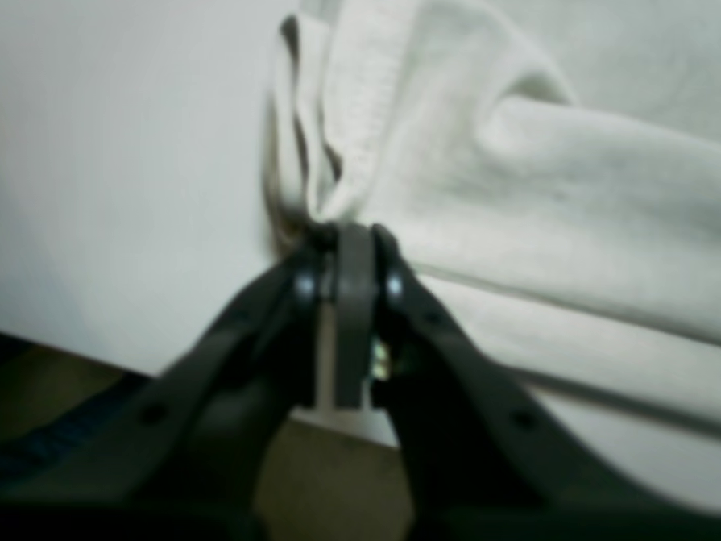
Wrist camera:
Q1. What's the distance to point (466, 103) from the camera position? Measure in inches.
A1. 4.8 inches

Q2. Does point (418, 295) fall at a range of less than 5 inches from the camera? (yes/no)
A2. yes

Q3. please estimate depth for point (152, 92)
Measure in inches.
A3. 5.4 inches

